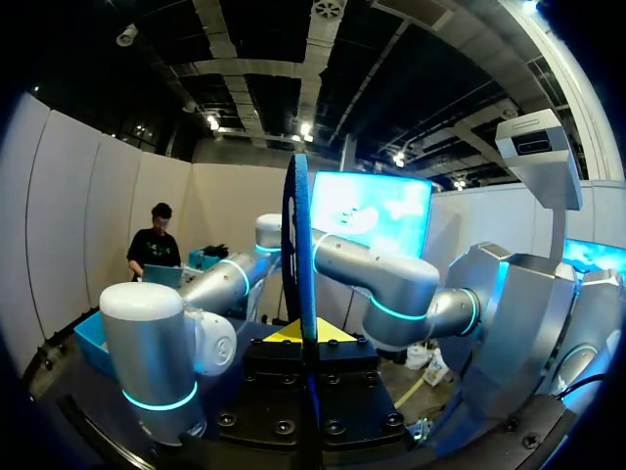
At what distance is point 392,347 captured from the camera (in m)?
0.34

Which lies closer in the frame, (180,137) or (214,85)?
(214,85)

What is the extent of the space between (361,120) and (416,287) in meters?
4.96

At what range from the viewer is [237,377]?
0.60 meters

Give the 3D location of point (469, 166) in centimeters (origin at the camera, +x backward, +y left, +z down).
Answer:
(-437.6, -450.6, -208.3)

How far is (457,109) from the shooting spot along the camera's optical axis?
9.108 ft

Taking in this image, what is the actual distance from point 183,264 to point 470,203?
3582 millimetres

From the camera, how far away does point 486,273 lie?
372mm

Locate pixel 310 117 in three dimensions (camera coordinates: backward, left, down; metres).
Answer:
(-4.421, 0.021, -2.964)

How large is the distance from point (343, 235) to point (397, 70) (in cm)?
333.0

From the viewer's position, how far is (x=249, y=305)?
1.84 meters

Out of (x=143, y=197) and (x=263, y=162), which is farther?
(x=263, y=162)

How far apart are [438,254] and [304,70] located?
386.4 centimetres

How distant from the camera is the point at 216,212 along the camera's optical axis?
2.41 m

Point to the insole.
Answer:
[298, 246]

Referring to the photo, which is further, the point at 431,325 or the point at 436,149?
the point at 436,149

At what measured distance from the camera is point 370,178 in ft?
5.29

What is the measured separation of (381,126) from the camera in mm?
4237
